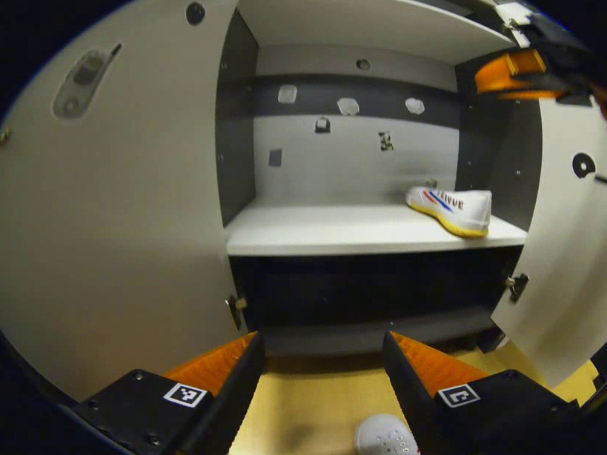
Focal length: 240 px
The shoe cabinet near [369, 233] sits 29 cm from the camera.
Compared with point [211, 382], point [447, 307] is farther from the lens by 29 cm.
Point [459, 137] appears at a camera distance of 42 cm.
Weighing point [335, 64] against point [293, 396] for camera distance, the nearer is point [293, 396].
